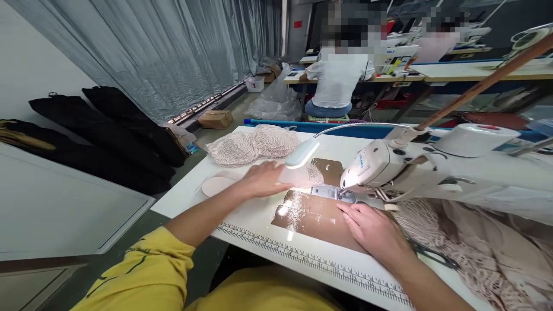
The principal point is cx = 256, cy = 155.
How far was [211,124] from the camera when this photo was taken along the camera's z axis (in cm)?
192.0

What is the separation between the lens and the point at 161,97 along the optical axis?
4.952 ft

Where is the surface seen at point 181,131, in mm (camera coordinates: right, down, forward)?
(-811, -352, 1457)

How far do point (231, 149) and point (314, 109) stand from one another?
1.010 meters

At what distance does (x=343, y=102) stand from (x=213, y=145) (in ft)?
3.498

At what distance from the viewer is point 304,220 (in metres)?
0.305

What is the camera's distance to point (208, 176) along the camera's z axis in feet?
1.307

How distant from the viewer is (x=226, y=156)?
447 millimetres

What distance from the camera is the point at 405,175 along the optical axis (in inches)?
6.76

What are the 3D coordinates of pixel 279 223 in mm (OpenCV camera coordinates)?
(53, 202, 304)

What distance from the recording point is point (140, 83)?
50.19 inches

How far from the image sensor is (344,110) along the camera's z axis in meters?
1.083

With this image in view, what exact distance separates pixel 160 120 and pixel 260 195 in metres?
1.803

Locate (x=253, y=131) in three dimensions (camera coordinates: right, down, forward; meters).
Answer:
(-0.009, -0.109, 0.458)

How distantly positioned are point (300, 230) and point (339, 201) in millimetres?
132

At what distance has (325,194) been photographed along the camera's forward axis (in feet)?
1.146

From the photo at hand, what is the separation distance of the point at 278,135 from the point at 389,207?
0.341 m
